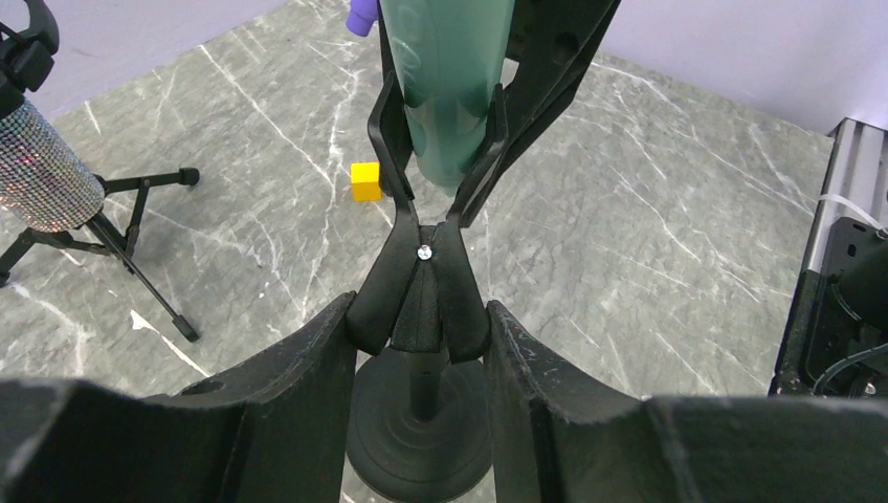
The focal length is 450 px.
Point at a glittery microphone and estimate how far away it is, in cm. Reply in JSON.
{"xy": [50, 189], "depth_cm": 21.5}
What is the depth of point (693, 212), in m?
0.439
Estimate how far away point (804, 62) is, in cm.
52.5
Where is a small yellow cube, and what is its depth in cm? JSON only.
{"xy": [364, 170], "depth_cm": 41.5}
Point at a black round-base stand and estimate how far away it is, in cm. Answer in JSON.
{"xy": [417, 450], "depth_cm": 28.4}
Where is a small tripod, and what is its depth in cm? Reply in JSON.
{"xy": [115, 243], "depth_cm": 31.9}
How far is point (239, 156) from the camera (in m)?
0.455
